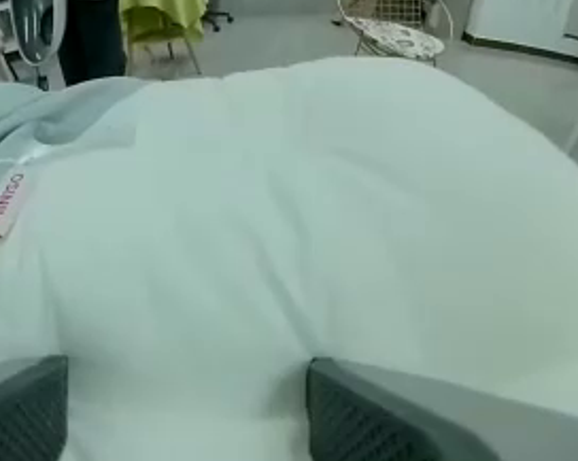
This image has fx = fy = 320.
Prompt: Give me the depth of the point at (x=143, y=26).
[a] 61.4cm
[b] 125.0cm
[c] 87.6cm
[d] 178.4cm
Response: [d] 178.4cm

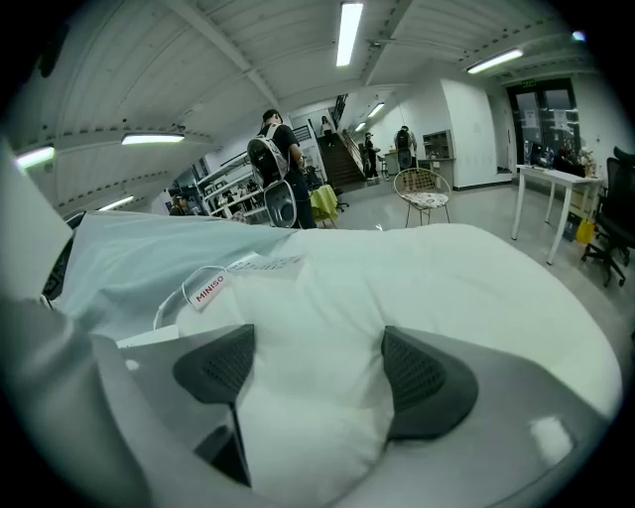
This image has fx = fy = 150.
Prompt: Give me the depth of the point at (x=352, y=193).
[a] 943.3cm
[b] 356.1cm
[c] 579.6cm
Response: [b] 356.1cm

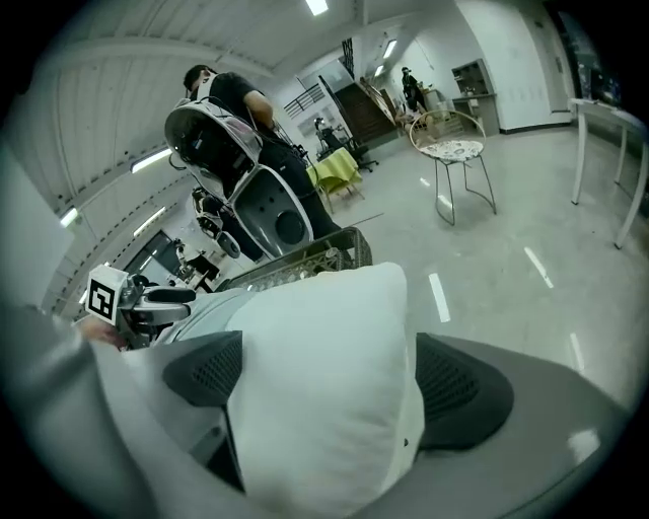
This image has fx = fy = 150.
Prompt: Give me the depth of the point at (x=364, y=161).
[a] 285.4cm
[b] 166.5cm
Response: [a] 285.4cm

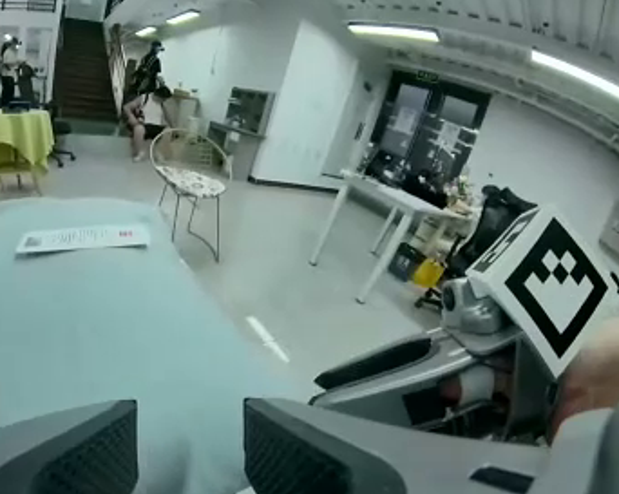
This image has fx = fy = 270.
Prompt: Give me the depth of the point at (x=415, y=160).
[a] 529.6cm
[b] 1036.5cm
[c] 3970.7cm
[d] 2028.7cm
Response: [a] 529.6cm

